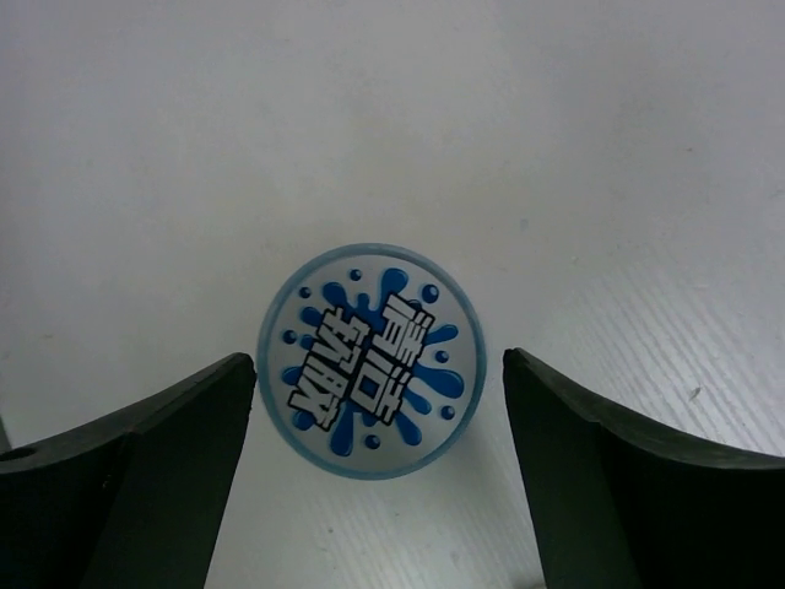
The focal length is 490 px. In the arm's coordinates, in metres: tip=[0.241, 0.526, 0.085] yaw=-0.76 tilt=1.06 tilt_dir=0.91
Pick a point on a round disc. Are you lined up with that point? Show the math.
Round disc: at (374, 358)
Spot straight below the gripper: (377, 360)
Offset right in the image ≈ 0.003 m
Offset up in the image ≈ 0.000 m
Image right, in the arm's axes = (cos(yaw), sin(yaw)) = (cos(-0.76), sin(-0.76)) = (0.725, -0.689)
Image up, in the arm's axes = (-sin(yaw), cos(yaw)) = (0.689, 0.725)
Move = offset right × image right + offset up × image up = 0.003 × (0.725, -0.689) + 0.000 × (0.689, 0.725) = (0.002, -0.002) m
Target = tip + move = (0.241, 0.526) + (0.002, -0.002) = (0.243, 0.524) m
Distance to move = √(0.002² + (-0.002)²) = 0.003 m
Lined up (within 0.02 m)? 0.003 < 0.02, so yes
